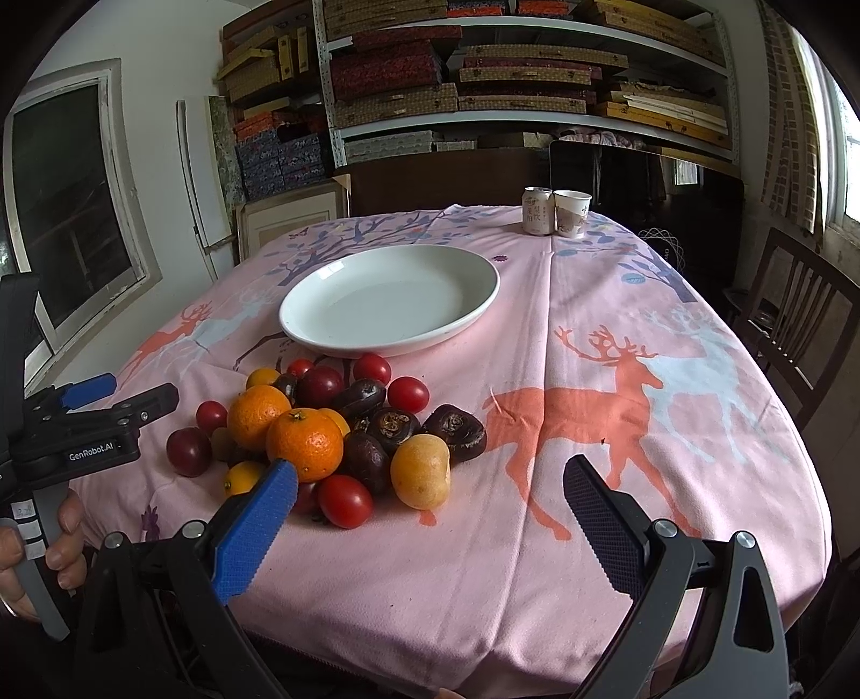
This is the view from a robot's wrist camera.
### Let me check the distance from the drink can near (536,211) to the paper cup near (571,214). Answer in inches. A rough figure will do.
3

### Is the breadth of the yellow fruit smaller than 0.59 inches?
No.

